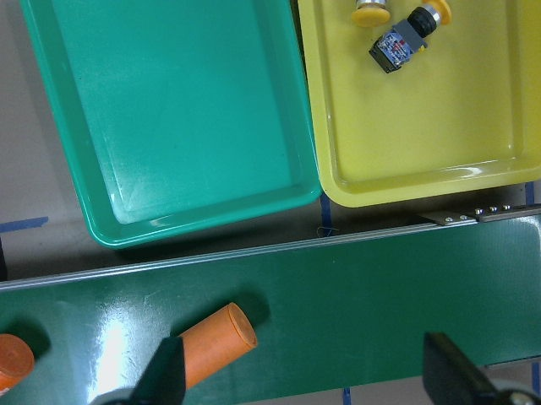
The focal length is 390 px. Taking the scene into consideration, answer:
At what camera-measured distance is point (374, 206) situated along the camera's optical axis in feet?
1.445

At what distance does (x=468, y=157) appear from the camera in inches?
17.18

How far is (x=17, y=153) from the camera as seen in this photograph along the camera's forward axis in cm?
41.0

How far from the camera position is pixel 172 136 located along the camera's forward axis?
0.415m

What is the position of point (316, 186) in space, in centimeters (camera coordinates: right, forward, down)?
(4.3, 40.8, -1.5)

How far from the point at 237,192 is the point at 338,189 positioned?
0.110 meters

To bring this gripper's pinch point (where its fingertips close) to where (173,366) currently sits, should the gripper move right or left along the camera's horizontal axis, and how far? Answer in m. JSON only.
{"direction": "left", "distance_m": 0.044}

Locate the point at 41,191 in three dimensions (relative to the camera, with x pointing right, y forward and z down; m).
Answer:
(-0.249, 0.416, -0.010)

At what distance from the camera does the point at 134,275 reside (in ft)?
1.197

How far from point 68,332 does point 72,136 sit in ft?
0.622

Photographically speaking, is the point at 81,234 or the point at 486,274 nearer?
the point at 486,274

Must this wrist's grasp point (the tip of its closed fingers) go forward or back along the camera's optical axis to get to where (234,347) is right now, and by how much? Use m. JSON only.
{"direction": "forward", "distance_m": 0.192}

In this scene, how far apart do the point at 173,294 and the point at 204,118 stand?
0.599 feet

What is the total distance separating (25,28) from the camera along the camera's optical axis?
0.393 metres

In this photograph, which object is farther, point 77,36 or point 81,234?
point 81,234

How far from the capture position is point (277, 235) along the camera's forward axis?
43.8 cm

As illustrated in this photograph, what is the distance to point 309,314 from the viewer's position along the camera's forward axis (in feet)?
1.245

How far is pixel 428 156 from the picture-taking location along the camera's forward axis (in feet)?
1.424

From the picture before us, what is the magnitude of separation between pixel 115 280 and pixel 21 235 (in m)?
0.143

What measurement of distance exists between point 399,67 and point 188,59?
8.49 inches

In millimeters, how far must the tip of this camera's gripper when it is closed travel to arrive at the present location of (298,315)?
226

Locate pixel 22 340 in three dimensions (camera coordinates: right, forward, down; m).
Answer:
(-0.235, 0.361, 0.131)

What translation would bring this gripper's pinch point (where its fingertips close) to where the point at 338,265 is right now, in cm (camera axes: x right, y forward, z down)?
(5.0, 21.5, 0.3)

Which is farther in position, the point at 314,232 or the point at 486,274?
the point at 314,232

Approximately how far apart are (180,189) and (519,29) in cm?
40.2
